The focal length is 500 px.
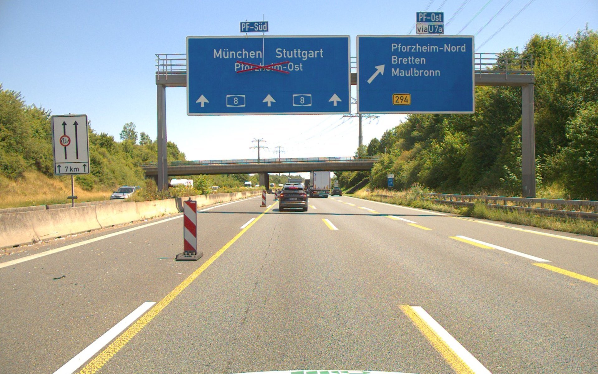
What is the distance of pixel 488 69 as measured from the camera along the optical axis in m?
30.2

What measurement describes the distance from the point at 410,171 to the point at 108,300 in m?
58.8

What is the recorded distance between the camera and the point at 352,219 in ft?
79.6

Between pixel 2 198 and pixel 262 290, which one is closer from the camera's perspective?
pixel 262 290

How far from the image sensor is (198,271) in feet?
30.6

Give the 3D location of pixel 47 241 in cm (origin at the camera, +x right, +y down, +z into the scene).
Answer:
(-691, 148, 1353)

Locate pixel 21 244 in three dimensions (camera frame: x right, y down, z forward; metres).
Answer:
(-7.00, 1.44, 12.46)

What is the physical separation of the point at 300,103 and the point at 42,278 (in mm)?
21470

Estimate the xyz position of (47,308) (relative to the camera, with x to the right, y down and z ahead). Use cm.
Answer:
(-321, 149, 629)

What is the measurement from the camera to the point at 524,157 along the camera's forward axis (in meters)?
29.9

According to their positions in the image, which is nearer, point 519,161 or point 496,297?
point 496,297

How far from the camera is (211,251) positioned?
39.3 ft

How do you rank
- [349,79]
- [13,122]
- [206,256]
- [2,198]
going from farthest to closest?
[13,122]
[2,198]
[349,79]
[206,256]

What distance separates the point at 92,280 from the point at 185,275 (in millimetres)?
1499

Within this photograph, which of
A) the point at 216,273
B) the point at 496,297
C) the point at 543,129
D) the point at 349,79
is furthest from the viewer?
the point at 543,129

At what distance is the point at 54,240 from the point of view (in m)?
14.0

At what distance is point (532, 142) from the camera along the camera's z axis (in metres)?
36.0

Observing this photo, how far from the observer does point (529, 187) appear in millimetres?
29544

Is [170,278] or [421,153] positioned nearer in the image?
[170,278]

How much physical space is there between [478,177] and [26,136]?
52.9m

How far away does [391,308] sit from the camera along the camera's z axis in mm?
6424

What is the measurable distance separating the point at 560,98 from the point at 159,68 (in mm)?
26361

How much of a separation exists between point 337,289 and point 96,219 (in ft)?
40.8
